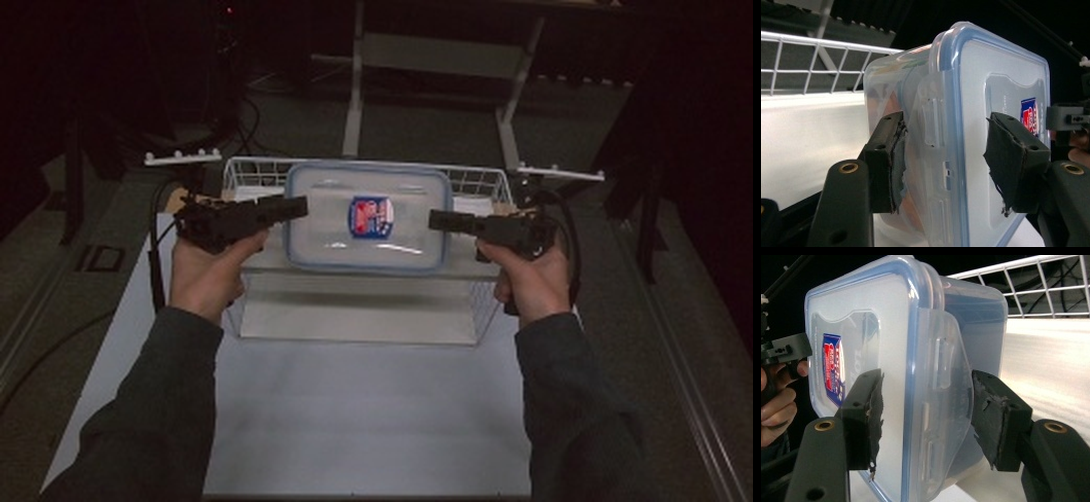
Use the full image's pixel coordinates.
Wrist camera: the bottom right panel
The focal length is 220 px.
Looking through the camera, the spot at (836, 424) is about 6.5 centimeters away.
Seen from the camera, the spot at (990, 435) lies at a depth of 8.5 centimeters.
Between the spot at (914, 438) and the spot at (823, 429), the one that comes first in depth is the spot at (823, 429).
